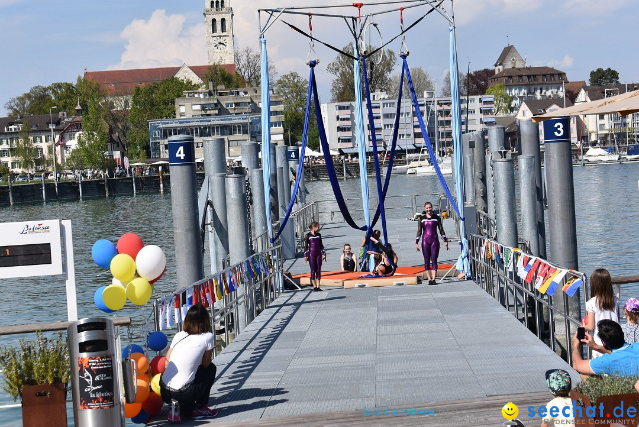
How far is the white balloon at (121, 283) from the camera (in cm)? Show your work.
Opposite edges: (111, 280), (127, 285)
Physical size: about 23.0 cm
Size in the image = sqrt((127 - 111)^2 + (285 - 280)^2) = 17 px
Focal length: about 790 px
Distance from the camera = focal length * physical size / size in the image = 790 * 23.0 / 17 = 1068.8 cm
